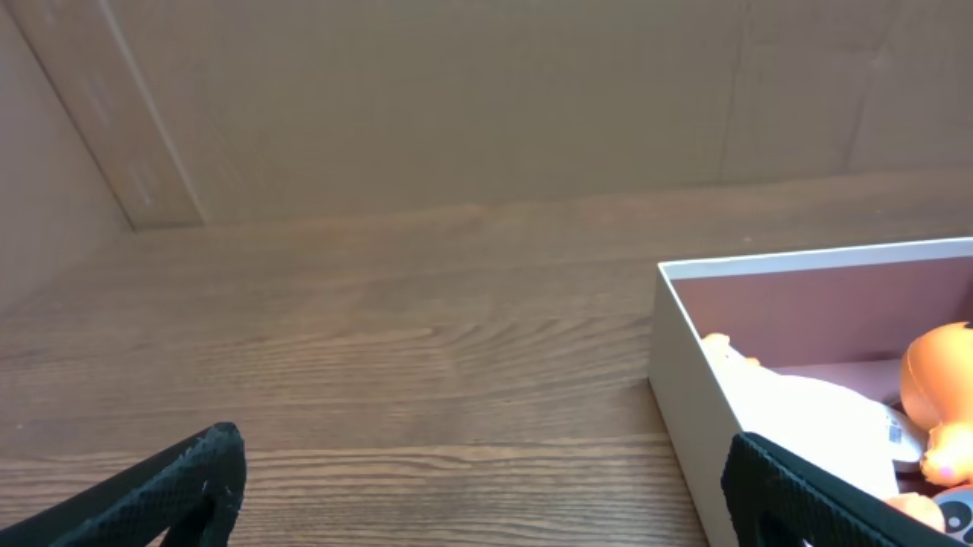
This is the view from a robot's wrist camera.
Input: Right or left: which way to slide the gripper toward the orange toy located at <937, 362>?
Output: Looks like right.
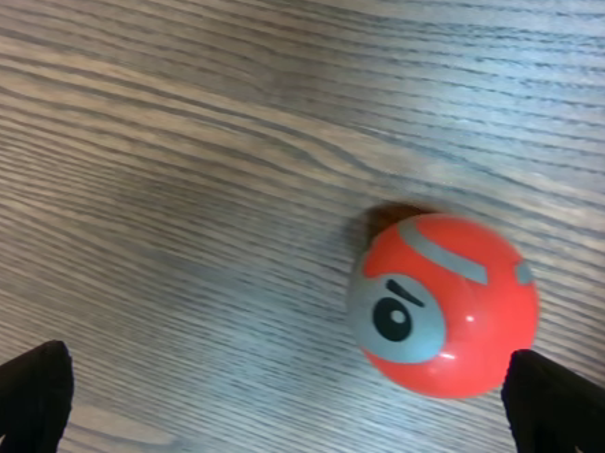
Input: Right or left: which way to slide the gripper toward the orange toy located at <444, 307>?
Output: Looks like right.
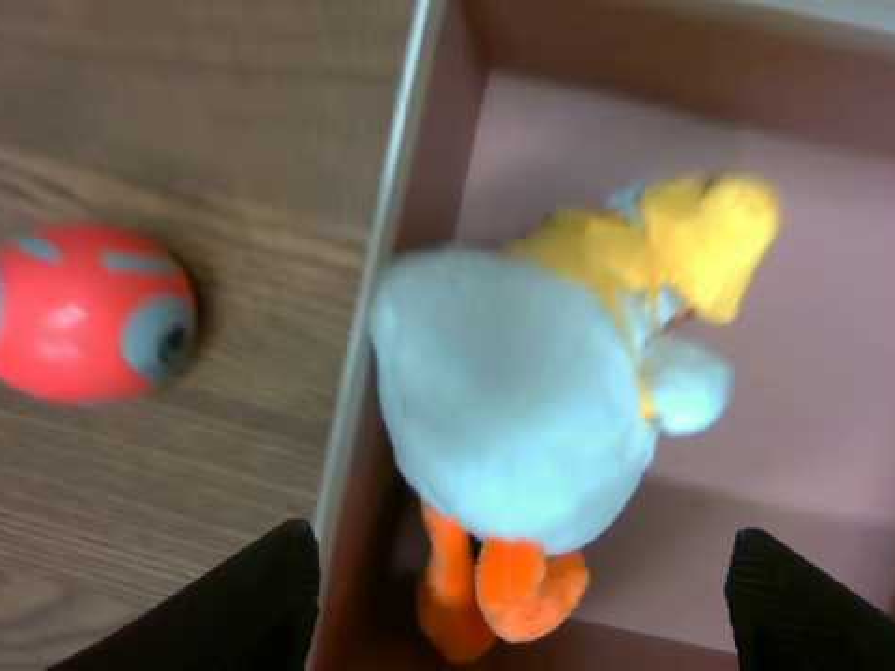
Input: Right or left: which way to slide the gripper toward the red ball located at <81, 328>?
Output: Looks like left.
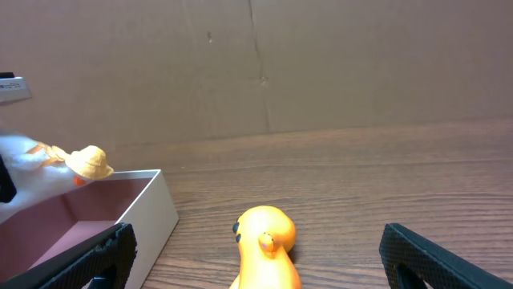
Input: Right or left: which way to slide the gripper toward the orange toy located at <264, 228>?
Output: Looks like right.
